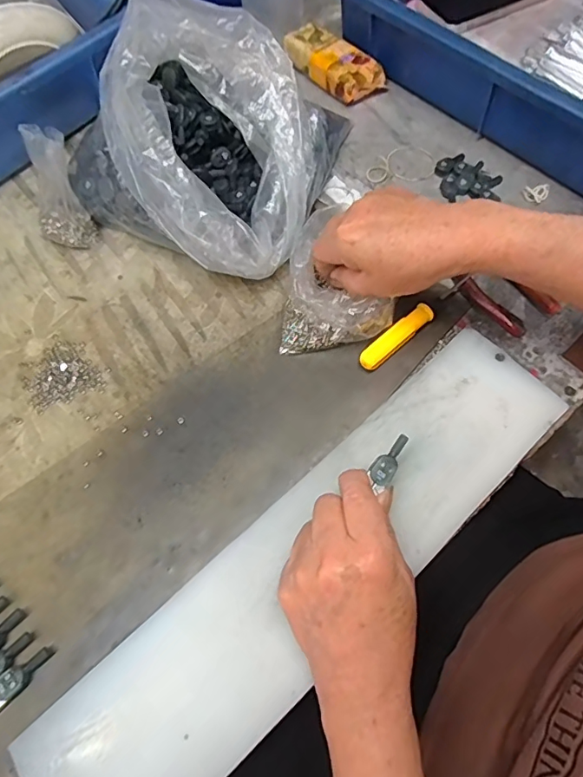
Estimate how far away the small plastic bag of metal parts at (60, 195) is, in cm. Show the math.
Edge pixels: (30, 124), (77, 249)
Real size ≈ 11.1 cm
Size in pixels = √((77 - 30)² + (249 - 124)²) = 134 px
Focal length ≈ 490 px
Depth = focal length · real size / size in pixels = 490 · 11.1 / 134 = 40.6 cm
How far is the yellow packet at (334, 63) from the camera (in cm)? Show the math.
Edge pixels: (288, 33), (375, 92)
Real size ≈ 10.9 cm
Size in pixels = √((375 - 288)² + (92 - 33)²) = 105 px
Depth = focal length · real size / size in pixels = 490 · 10.9 / 105 = 50.9 cm
